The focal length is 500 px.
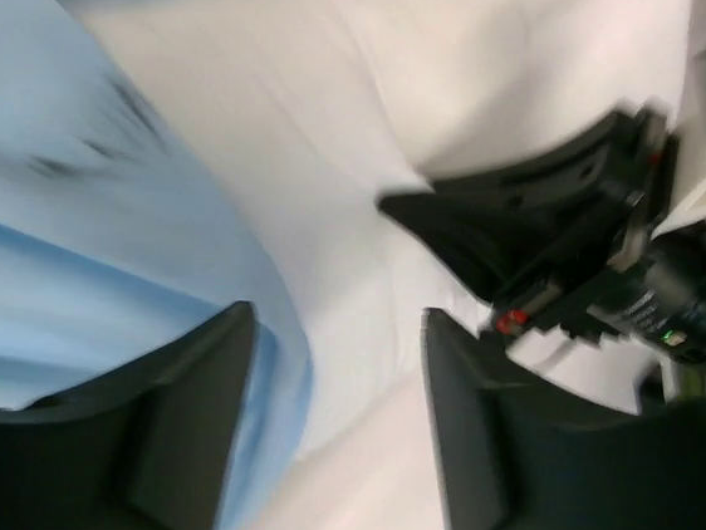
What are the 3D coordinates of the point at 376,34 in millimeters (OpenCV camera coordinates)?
(12, -115, 244)

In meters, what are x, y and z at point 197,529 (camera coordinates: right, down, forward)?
(-0.032, 0.054, 0.101)

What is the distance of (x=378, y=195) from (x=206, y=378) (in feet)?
0.565

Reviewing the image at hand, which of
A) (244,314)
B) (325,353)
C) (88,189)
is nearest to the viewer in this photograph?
(244,314)

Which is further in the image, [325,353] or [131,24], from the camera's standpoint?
[325,353]

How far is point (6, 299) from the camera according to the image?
0.560 ft

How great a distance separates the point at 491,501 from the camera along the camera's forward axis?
0.074 metres

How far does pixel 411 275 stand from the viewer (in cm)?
29.5

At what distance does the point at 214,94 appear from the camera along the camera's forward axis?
0.662 ft

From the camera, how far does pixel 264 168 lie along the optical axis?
0.222 metres

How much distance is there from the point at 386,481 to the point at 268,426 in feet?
1.187

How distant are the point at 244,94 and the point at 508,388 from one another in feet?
0.563

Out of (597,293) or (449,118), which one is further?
(449,118)

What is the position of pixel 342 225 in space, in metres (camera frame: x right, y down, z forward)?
(-0.006, -0.020, 0.255)

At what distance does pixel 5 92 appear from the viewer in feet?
0.534

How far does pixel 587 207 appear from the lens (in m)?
0.188

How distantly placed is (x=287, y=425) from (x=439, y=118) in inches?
7.40

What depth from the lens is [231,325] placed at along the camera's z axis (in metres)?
0.125

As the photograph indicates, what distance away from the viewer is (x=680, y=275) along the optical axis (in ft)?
0.644

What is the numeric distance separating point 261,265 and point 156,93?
85mm

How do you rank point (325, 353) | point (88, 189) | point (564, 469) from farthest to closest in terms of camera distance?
point (325, 353) > point (88, 189) > point (564, 469)

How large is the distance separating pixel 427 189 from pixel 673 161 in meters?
0.106

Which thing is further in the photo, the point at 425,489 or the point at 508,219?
the point at 425,489
